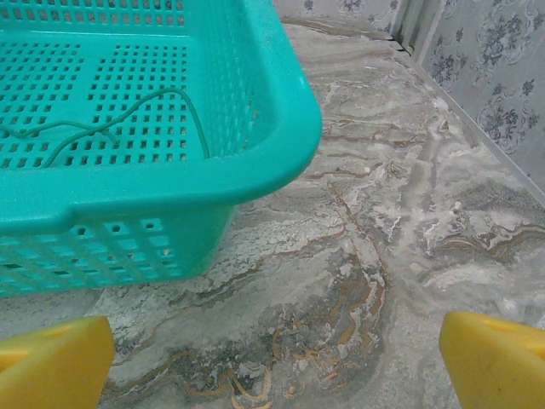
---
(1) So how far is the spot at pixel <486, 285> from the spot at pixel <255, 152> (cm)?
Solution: 16.7 centimeters
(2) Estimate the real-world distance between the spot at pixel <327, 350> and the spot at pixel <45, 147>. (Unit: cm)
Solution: 22.2 centimeters
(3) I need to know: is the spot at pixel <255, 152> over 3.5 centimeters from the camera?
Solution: yep
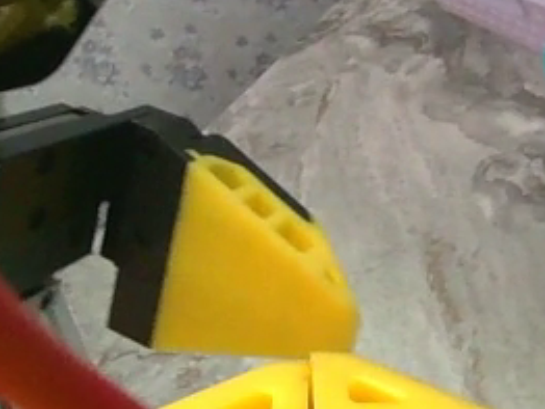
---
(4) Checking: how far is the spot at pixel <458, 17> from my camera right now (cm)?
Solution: 61.2 centimeters
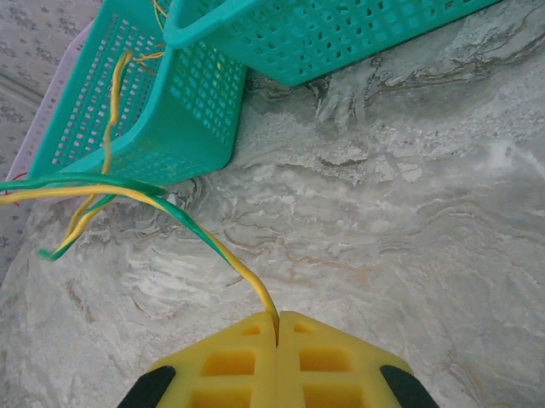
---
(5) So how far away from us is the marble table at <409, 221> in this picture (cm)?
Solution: 19.3 centimeters
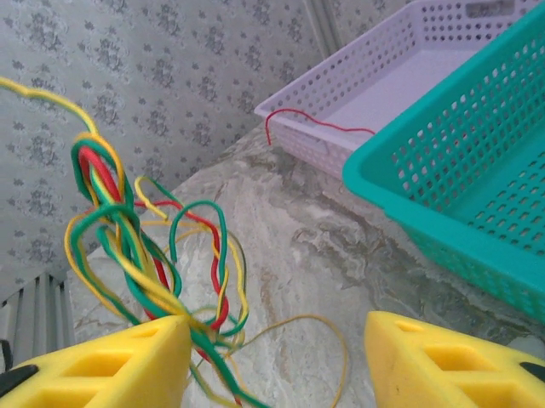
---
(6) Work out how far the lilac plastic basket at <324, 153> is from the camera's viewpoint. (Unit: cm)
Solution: 38.3 centimeters
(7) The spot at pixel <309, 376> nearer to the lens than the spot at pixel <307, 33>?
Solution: yep
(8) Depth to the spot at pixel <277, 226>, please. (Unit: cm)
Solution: 39.7 centimeters
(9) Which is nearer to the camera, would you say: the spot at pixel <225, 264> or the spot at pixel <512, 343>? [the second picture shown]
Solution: the spot at pixel <225, 264>
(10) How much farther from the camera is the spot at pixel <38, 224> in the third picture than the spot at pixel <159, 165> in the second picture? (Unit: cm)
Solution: 41.6 centimeters
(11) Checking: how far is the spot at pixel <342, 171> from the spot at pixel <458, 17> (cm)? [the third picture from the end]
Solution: 15.7 centimeters
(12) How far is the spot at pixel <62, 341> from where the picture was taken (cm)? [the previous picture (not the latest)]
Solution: 40.4 centimeters
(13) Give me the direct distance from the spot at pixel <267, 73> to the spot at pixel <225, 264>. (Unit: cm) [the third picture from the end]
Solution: 53.4 centimeters
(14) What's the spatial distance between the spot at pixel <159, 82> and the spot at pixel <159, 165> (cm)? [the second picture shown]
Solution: 56.4 centimeters
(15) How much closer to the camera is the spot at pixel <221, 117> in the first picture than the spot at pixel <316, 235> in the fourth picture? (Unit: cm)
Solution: 16.9 centimeters
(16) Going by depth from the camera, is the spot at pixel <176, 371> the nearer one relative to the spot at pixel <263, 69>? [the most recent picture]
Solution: yep
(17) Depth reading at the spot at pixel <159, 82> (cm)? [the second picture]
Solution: 77.1 centimeters
